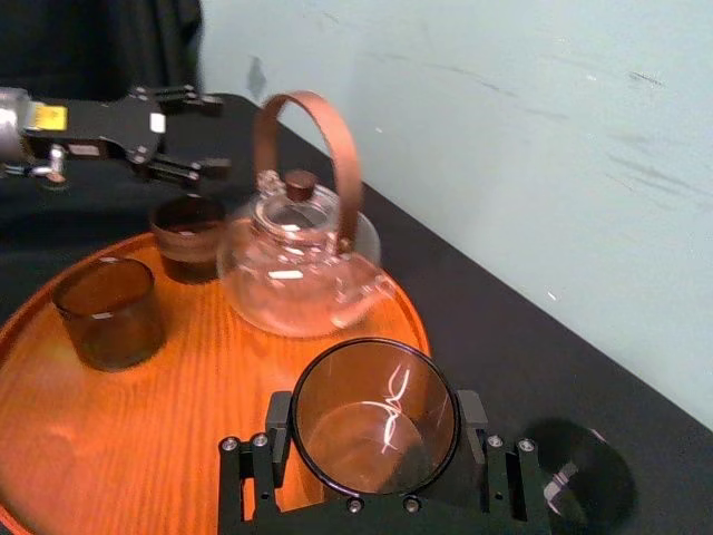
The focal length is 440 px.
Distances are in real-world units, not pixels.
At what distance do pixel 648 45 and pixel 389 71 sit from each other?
0.29 metres

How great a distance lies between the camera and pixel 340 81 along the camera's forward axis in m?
0.61

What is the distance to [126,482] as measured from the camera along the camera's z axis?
0.880 ft

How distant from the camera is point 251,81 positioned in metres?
0.82

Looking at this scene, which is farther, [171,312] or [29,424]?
[171,312]

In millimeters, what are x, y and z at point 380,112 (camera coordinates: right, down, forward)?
(27, -209, 564)

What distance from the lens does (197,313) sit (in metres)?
0.39

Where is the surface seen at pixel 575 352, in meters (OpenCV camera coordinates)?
(0.199, 0.072, 0.401)

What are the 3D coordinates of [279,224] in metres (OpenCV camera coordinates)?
(-0.063, -0.039, 0.347)

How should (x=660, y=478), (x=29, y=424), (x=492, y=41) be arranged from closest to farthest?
(x=29, y=424)
(x=660, y=478)
(x=492, y=41)

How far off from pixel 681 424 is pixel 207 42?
102.3 cm

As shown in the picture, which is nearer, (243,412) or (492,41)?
(243,412)

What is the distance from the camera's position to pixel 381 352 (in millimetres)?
198

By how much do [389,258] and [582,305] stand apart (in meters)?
0.20

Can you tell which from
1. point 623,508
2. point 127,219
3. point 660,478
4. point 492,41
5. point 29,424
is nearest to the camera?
point 623,508

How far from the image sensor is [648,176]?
339 mm

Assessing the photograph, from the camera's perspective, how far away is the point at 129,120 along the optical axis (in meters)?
0.36

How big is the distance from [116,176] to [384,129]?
35.1cm

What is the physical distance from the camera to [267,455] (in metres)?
0.15

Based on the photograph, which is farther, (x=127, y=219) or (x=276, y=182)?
(x=127, y=219)

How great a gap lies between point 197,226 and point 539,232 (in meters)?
0.34

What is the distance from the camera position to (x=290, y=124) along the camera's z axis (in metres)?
0.75

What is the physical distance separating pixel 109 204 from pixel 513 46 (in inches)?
18.32
